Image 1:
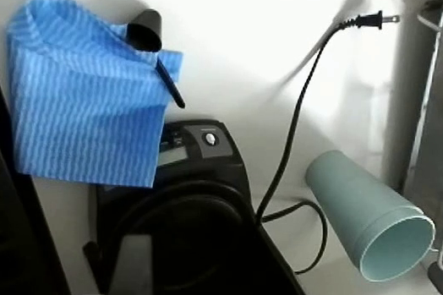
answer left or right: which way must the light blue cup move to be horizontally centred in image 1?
Left
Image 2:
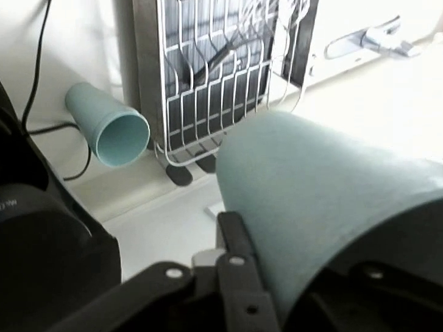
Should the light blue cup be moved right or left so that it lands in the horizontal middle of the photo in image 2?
Right
